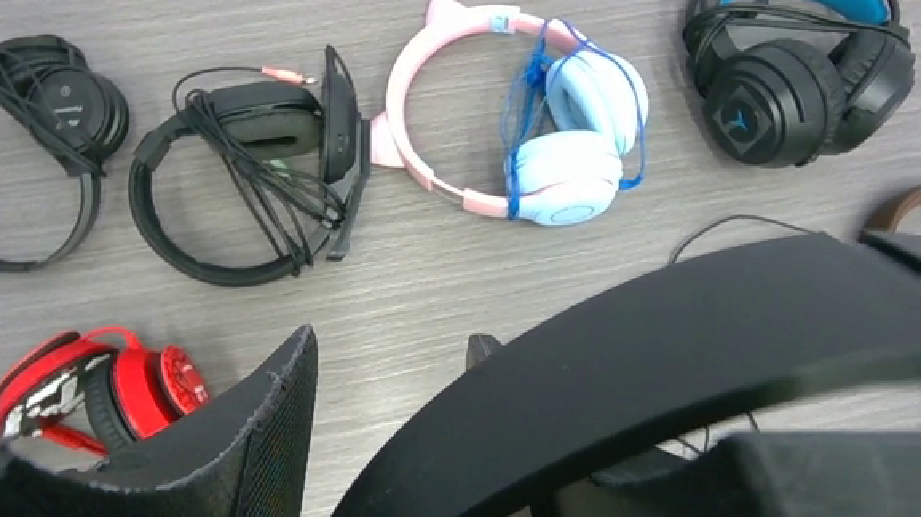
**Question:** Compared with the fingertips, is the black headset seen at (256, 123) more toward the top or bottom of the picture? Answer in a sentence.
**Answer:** The black headset seen at (256, 123) is closer to the top edge than the fingertips.

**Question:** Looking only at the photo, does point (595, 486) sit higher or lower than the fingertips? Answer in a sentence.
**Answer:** In the photo, point (595, 486) appears lower than the fingertips.

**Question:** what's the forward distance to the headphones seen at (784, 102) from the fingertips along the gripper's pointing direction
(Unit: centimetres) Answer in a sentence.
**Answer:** Along the tool axis, the headphones seen at (784, 102) sits beyond the tool tip by 30.2 cm.

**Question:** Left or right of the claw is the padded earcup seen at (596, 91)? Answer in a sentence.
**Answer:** To bring the tool in line with the padded earcup seen at (596, 91), nudge it right.

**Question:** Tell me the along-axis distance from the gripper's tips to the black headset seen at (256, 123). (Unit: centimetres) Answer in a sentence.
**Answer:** The approach depth from the fingertips to the black headset seen at (256, 123) is about 28.7 cm.

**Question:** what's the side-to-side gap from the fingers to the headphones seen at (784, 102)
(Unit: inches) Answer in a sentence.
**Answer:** Measured sideways from the fingers, the position of the headphones seen at (784, 102) is 11.1 in right.

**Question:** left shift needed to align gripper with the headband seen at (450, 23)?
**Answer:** no

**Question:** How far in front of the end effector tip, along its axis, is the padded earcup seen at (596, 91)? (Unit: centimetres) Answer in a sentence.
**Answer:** Moving straight along its axis, the tool tip reaches the level of the padded earcup seen at (596, 91) after 31.8 cm.

